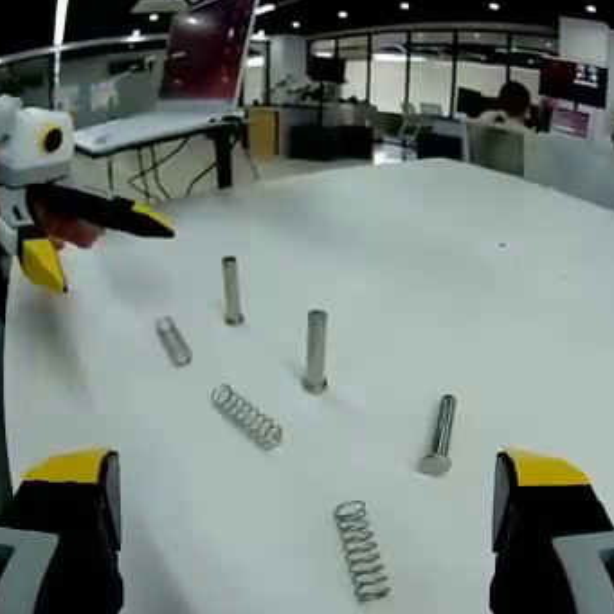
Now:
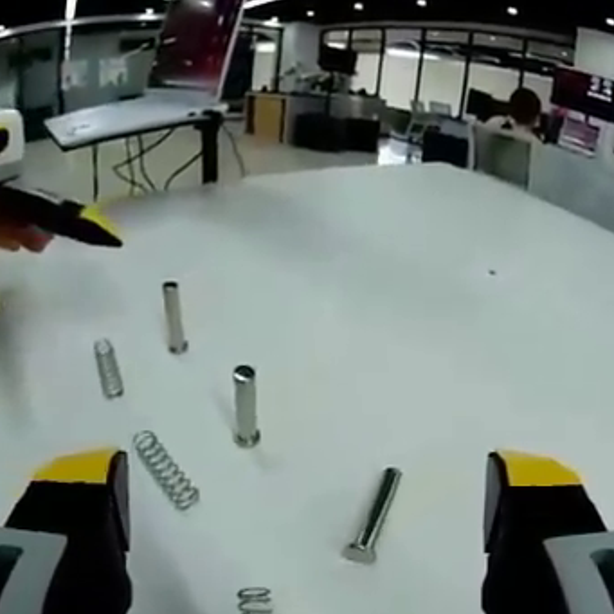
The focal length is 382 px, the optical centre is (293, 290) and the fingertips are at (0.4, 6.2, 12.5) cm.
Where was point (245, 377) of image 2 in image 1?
[318, 319]
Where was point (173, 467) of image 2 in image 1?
[254, 412]
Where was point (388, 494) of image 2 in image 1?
[447, 416]
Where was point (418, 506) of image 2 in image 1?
[473, 426]
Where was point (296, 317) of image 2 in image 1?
[336, 289]
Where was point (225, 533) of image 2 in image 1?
[311, 462]
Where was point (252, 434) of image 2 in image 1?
[321, 381]
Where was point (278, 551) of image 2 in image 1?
[361, 471]
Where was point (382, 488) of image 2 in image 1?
[442, 412]
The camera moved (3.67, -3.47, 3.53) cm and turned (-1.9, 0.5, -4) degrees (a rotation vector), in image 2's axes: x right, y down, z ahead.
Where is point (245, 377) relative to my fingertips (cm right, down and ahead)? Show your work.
In image 1: (318, 319)
Lens distortion: small
Without the rotation = (318, 319) rotated by (1.9, -0.5, 4) degrees = (313, 308)
Shift in y = 308 - 377 = -69 px
Pixels from centre = 308 - 290 = 18 px
Depth = (focal length * move down - pixels from centre * move ahead) / shift = (382 * (-3.47) - 18 * 3.53) / (-69) = (-1325.54 - 63.54) / (-69) = -1389.08 / (-69) = 20.1 cm
Right of the camera = (x - centre x) * depth / focal length = (245 - 293) * 20.1 / 382 = -2.5 cm
Down from the camera = (y - centre y) * depth / focal length = (377 - 290) * 20.1 / 382 = 4.6 cm
Offset = (right, down, depth) - fingertips = (-2.5, 4.6, 20.1) - (0.4, 6.2, 12.5) = (-2.9, -1.6, 7.6) cm
Is that point where the fingertips would close? no
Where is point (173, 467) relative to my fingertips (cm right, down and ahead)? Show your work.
In image 1: (254, 412)
Lens distortion: too large to triangulate
Estimated depth ≈ 19.4 cm
Right of the camera ≈ -6.9 cm
Down from the camera ≈ 10.1 cm
Offset = (right, down, depth) - fingertips = (-6.9, 10.1, 19.4) - (0.4, 6.2, 12.5) = (-7.3, 3.9, 6.9) cm
Is that point where the fingertips would close? no
